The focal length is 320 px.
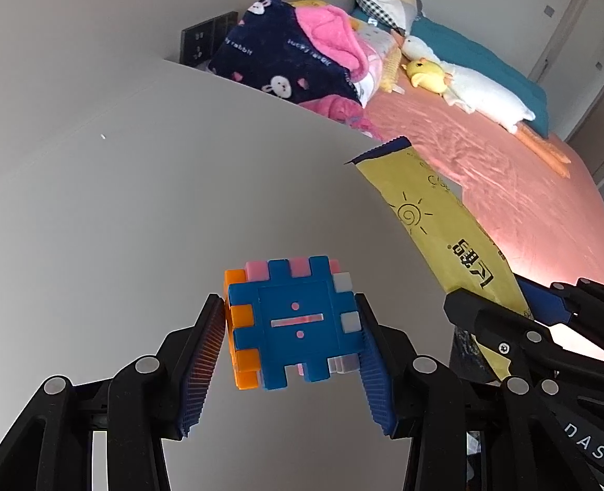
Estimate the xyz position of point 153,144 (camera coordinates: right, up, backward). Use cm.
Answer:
(-15.9, 10.7, -30.7)

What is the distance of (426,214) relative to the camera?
135 mm

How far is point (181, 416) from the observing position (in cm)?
6.5

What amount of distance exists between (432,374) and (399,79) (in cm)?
142.5

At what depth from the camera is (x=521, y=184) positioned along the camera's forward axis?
1.042 m

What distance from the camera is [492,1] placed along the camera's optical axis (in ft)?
5.644

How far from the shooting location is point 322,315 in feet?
0.310

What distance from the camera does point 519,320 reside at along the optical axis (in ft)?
0.349

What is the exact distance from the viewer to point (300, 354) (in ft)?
0.291

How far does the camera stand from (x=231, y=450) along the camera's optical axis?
0.180 meters

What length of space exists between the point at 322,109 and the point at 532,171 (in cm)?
120.5

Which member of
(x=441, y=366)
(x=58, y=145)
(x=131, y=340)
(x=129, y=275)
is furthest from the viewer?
(x=58, y=145)

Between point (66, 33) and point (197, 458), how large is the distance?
41.6cm

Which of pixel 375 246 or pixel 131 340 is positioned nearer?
pixel 131 340

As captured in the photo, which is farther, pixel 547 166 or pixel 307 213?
pixel 547 166

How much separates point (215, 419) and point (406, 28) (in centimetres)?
183.8

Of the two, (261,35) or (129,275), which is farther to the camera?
(261,35)

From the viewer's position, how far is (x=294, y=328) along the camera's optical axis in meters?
0.091

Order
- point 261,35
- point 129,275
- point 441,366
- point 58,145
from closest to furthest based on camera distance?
point 441,366 → point 129,275 → point 58,145 → point 261,35

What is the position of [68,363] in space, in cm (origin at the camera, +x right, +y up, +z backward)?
(-16.6, -8.8, -17.5)

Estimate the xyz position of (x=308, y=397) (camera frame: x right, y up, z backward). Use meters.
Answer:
(0.006, -0.110, -0.214)

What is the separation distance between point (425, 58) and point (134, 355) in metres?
1.543

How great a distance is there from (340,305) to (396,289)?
0.204m
